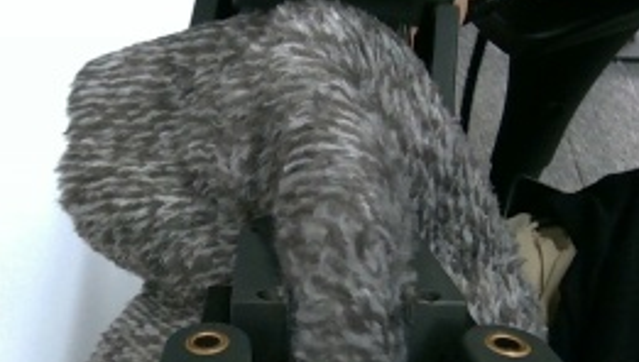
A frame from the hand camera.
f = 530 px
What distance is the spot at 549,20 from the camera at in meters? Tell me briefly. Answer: Somewhere near 0.360 m.
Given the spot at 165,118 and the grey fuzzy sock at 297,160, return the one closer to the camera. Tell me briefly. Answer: Should be the grey fuzzy sock at 297,160.
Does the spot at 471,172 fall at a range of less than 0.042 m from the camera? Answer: no
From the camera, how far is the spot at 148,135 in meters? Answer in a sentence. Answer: I'd estimate 0.114 m.
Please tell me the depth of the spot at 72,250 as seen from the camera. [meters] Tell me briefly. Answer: 0.274 m from the camera.
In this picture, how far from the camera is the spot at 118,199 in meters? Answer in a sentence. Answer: That's 0.112 m.
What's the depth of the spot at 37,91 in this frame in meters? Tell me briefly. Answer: Around 0.328 m.
